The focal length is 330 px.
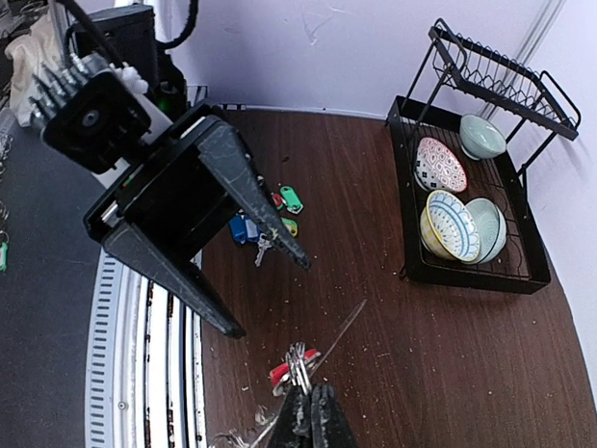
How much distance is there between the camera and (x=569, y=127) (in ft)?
1.343

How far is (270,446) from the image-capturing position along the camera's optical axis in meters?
0.062

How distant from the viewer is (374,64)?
646 millimetres

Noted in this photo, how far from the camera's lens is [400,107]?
648 mm

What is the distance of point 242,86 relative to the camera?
2.189 ft

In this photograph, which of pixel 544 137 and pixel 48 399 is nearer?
pixel 48 399

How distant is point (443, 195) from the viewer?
492 millimetres

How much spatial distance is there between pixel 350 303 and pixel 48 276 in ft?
1.460

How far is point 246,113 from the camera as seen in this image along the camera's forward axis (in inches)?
24.76

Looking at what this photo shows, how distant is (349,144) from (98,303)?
1.703 feet

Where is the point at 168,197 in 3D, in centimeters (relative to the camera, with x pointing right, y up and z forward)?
(-6.7, 1.4, 16.1)

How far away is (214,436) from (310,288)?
0.238m

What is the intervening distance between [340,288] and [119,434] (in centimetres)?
35.8

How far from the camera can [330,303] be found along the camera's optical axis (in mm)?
444

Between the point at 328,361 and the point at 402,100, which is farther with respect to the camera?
the point at 402,100

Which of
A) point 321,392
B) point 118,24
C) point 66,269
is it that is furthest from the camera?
point 66,269

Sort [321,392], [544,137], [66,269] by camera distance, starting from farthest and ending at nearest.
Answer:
[544,137] > [66,269] > [321,392]

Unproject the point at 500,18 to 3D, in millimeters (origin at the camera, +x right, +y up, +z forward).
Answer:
(449, 460, 534)

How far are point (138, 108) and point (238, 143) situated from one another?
0.052 metres

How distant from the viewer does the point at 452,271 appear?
41.6 centimetres

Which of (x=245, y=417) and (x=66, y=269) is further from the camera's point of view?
(x=66, y=269)

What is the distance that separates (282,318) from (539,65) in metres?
0.791

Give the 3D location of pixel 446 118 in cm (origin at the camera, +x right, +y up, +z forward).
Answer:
(33.6, 24.1, 66.6)
